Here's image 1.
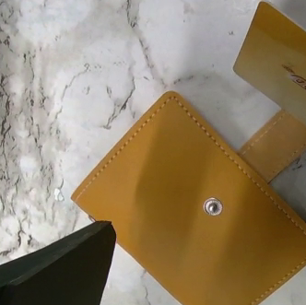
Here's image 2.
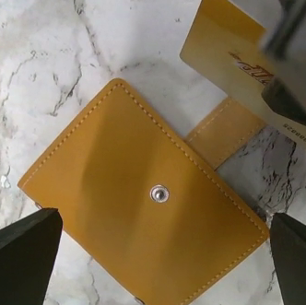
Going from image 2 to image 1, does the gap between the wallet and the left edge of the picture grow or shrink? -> grow
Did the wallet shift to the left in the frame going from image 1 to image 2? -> yes
